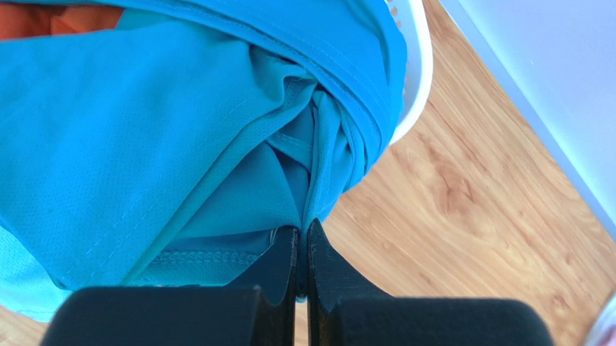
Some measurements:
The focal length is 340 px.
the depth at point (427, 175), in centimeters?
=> 41 cm
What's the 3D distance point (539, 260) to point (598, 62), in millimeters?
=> 297 mm
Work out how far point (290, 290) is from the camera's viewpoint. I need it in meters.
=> 0.07 m
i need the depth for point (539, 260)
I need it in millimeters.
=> 513 mm
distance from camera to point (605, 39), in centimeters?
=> 35 cm
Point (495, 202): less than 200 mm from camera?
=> no
